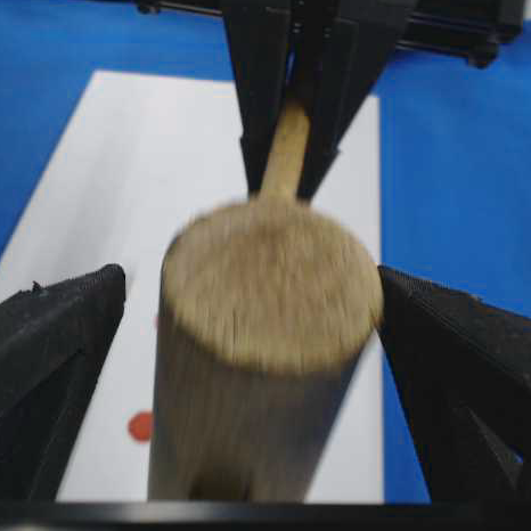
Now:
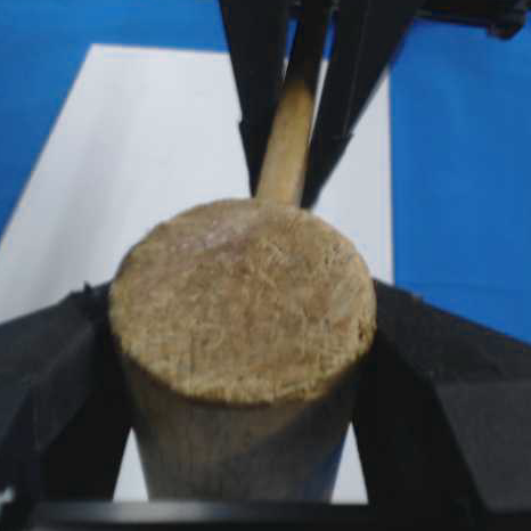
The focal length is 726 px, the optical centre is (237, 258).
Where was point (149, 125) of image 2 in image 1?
[150, 147]
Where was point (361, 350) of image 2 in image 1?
moved
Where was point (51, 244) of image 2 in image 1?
[53, 257]
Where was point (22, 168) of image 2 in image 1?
[25, 184]
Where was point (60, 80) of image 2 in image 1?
[65, 102]
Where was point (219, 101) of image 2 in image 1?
[217, 126]
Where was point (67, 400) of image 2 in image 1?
on the gripper
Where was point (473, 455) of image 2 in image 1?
on the gripper
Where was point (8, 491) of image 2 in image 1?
on the gripper
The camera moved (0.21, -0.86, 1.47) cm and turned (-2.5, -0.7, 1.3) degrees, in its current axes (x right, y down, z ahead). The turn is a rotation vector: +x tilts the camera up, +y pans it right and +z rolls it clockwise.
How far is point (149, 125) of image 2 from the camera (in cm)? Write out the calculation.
In image 1: (150, 147)
Lens distortion: small
Without the rotation = (150, 147) rotated by (2.5, 0.7, -1.3) degrees = (155, 116)
Parallax in y = 116 - 125 = -9 px, too small to triangulate
Depth: about 48.1 cm
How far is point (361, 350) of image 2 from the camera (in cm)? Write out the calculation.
In image 1: it moved, so can't triangulate
Depth: about 10.7 cm
